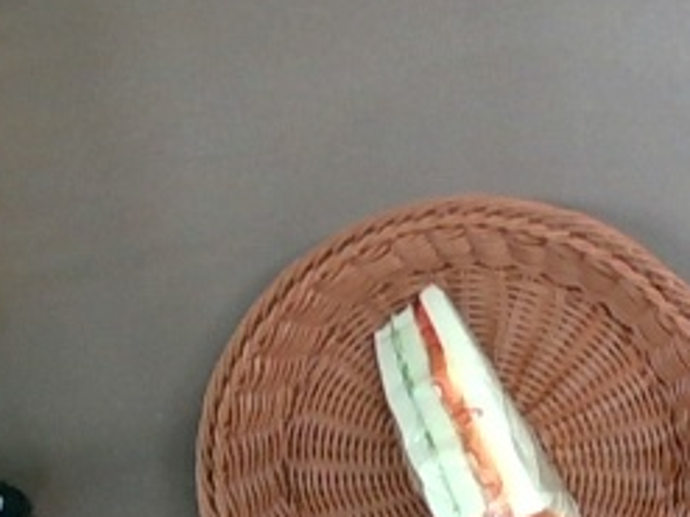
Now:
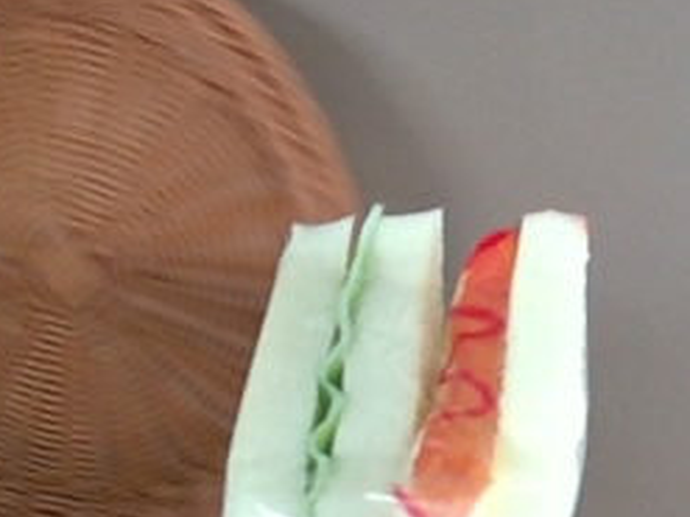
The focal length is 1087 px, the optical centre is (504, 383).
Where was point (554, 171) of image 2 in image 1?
out of view
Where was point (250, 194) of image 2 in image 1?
[615, 363]
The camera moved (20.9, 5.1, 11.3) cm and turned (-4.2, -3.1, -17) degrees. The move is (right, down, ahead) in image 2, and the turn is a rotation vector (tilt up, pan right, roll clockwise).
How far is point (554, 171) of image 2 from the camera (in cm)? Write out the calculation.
Match in image 1: out of view, so can't triangulate
Estimated depth ≈ 46.5 cm
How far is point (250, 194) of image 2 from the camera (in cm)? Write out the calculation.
Match in image 1: (615, 363)
Lens distortion: small
Without the rotation = (615, 363) rotated by (4.2, 3.1, 17) degrees = (687, 326)
Parallax in x = 687 - 250 = 437 px
Pixels from centre = 687 - 504 = 183 px
Depth = (focal length * move right - pixels from centre * move ahead) / parallax = (1087 * 20.9 - 183 * 11.3) / 437 = (22718.3 - 2067.9) / 437 = 20650.4 / 437 = 47.3 cm
